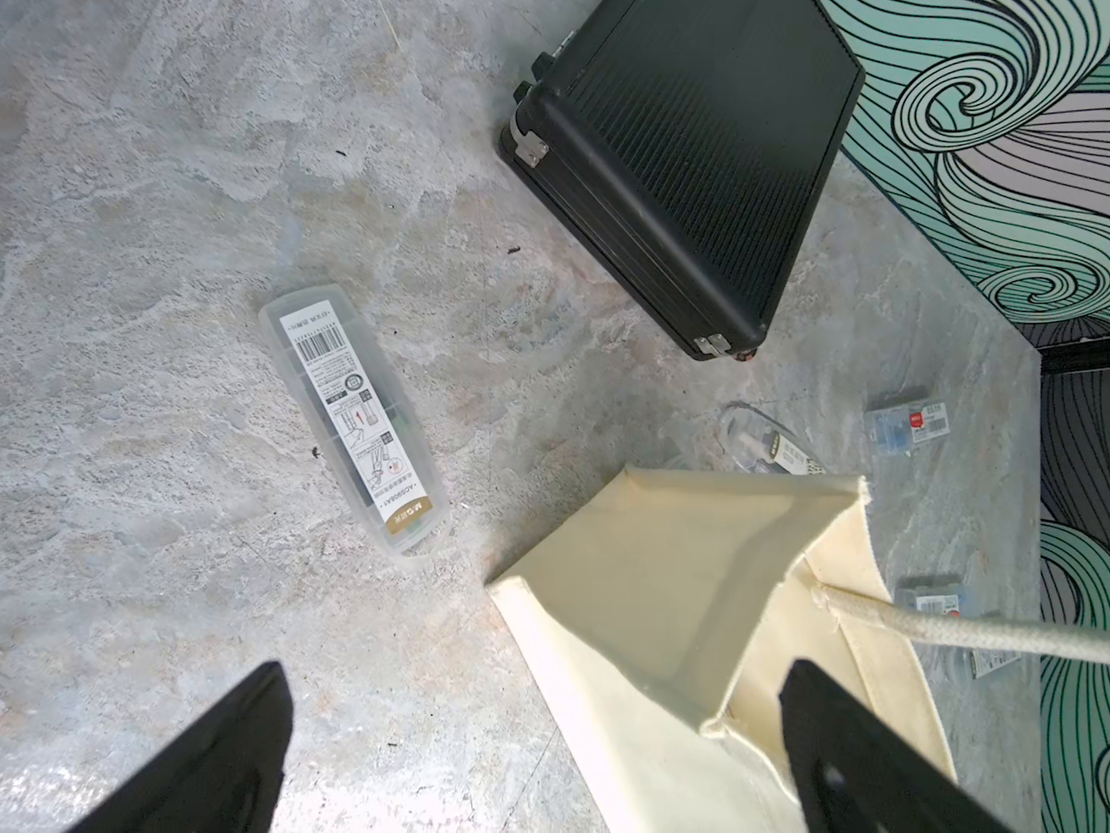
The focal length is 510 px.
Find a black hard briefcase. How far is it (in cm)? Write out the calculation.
Position in the image: (682, 130)
Opposite edges: (599, 5), (808, 224)
Apparent span = √((808 - 599)² + (224 - 5)²) = 303 px
Actual span ≈ 20.3 cm
Depth = focal length · actual span / apparent span = 510 · 20.3 / 303 = 34.2 cm
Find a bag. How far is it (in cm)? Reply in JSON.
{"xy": [644, 593], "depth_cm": 22.6}
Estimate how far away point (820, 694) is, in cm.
8.3
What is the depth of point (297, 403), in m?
0.251
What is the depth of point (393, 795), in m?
0.255
